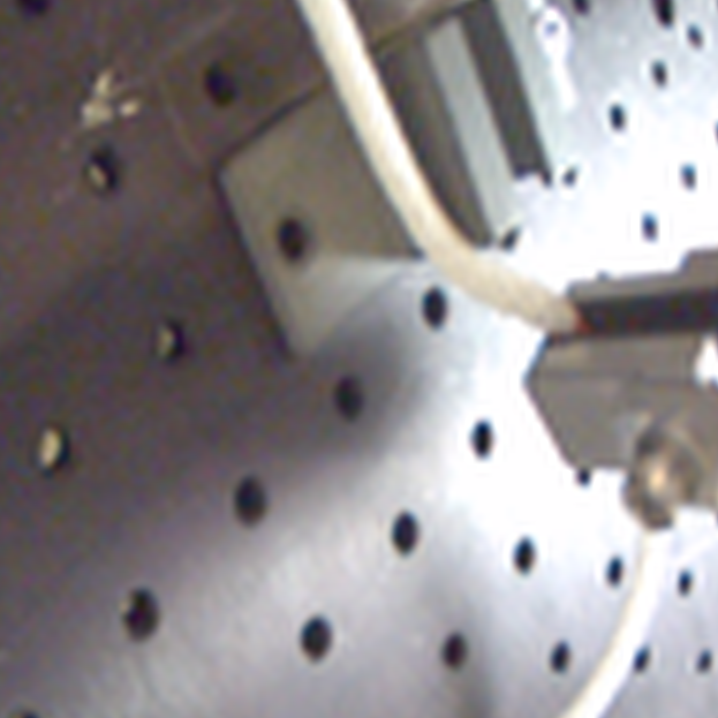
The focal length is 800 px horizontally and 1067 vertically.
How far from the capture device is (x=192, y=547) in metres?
0.13

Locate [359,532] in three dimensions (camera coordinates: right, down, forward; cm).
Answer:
(0.0, 2.5, 15.2)

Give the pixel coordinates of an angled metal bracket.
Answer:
[411, 124]

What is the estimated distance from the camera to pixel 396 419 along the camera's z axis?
0.516 feet

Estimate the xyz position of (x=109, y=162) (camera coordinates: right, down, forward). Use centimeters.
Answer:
(-4.2, -2.5, 12.7)

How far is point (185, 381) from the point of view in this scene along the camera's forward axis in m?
0.13

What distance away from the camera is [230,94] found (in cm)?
13.9

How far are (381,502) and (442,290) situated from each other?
3.6 centimetres

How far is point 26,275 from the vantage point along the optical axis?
0.12 m

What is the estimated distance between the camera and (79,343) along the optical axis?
0.12m

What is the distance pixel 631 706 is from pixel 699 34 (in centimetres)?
15.1

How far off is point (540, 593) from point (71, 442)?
111mm

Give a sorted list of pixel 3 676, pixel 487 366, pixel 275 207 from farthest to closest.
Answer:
1. pixel 487 366
2. pixel 275 207
3. pixel 3 676

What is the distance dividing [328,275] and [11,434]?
2.35 inches

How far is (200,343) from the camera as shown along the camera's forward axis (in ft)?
0.44

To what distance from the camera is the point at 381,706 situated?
15.6 cm

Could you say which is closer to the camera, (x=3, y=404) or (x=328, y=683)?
(x=3, y=404)

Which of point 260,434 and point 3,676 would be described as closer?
point 3,676
